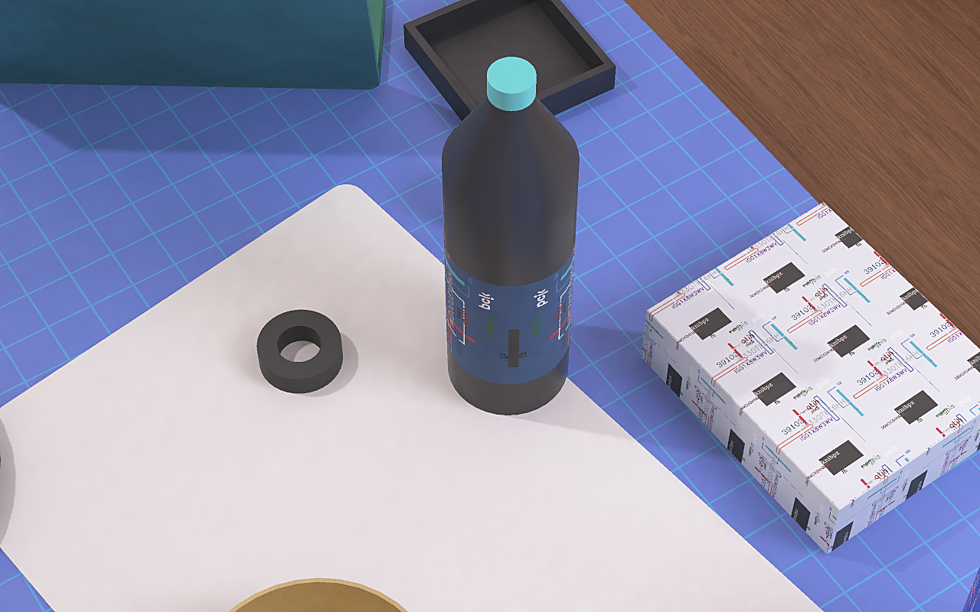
**Question:** What is the depth value of the tray at x=508, y=30?
(1) 2.8 feet
(2) 22.4 feet
(3) 5.6 feet
(4) 11.2 feet
**Answer:** (3) 5.6 feet

**Question:** What is the depth value of the box at x=821, y=374?
(1) 3.1 feet
(2) 4.7 feet
**Answer:** (2) 4.7 feet

**Question:** What is the depth value of pixel x=64, y=44?
(1) 3.2 feet
(2) 1.3 feet
(3) 5.2 feet
(4) 2.0 feet
**Answer:** (3) 5.2 feet

**Question:** What is the depth value of the bottle at x=509, y=245?
(1) 1.3 feet
(2) 4.3 feet
(3) 7.9 feet
(4) 2.3 feet
**Answer:** (2) 4.3 feet

**Question:** What is the depth value of pixel x=734, y=353?
(1) 13.6 feet
(2) 8.0 feet
(3) 4.7 feet
**Answer:** (3) 4.7 feet

